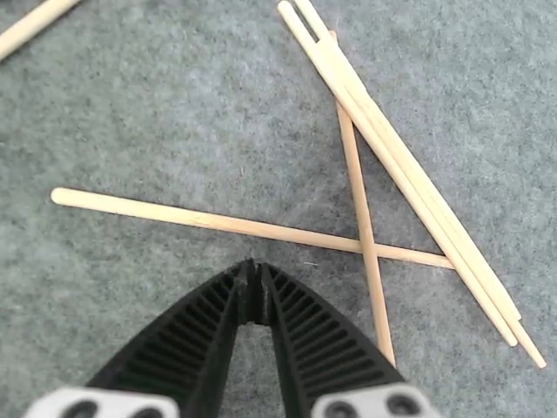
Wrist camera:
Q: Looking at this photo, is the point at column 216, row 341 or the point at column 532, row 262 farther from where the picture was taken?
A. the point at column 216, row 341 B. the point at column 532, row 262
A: B.
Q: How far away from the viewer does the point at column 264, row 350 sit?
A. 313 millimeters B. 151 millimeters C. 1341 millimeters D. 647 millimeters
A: B.
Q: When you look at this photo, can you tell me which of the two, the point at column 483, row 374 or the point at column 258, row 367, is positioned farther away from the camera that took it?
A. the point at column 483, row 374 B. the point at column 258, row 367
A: A.
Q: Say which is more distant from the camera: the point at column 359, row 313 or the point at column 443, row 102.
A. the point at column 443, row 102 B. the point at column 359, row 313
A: A.
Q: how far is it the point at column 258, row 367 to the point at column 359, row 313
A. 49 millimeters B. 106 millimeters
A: A.
